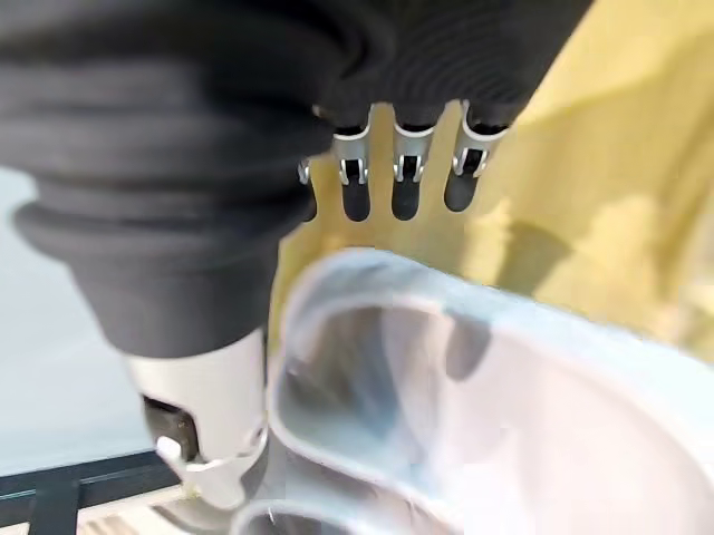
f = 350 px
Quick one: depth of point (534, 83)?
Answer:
The image puts point (534, 83) at a depth of 0.073 metres.
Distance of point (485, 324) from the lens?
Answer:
The camera depth at point (485, 324) is 0.138 metres.
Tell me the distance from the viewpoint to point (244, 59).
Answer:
Looking through the camera, point (244, 59) is about 0.041 metres away.
